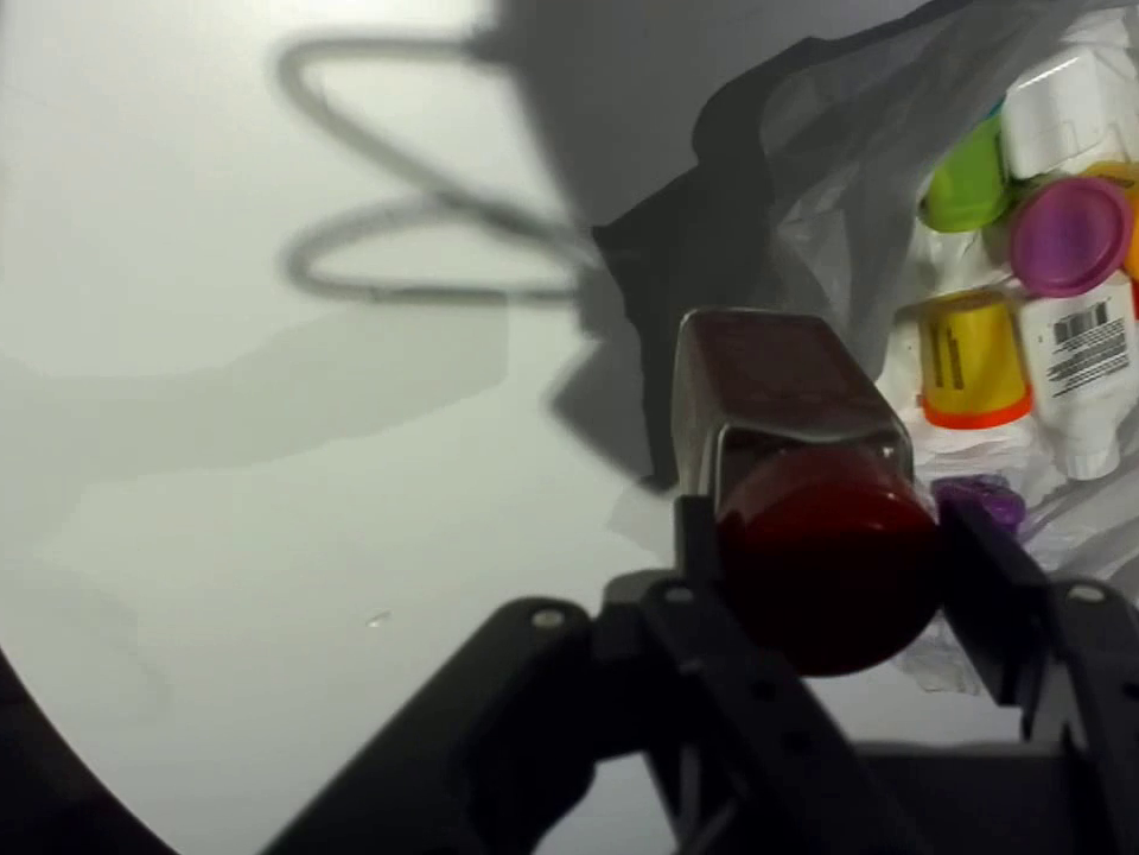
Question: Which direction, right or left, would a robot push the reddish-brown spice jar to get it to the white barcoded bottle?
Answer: right

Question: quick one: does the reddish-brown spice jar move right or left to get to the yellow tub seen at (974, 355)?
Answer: right

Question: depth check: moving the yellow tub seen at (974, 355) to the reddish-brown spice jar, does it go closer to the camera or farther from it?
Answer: closer

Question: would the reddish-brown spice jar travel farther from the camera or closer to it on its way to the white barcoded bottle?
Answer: farther

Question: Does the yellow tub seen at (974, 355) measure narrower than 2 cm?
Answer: no

